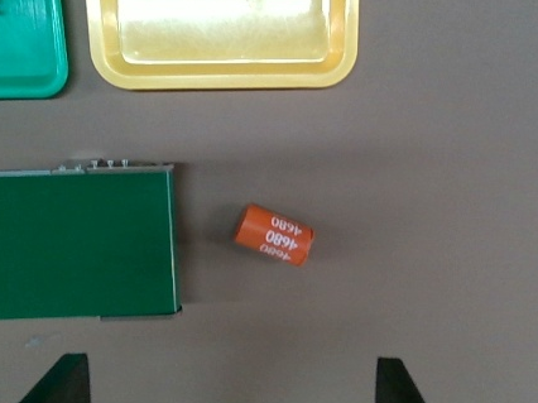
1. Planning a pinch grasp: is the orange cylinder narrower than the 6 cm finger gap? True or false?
true
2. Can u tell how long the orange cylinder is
about 8.1 cm
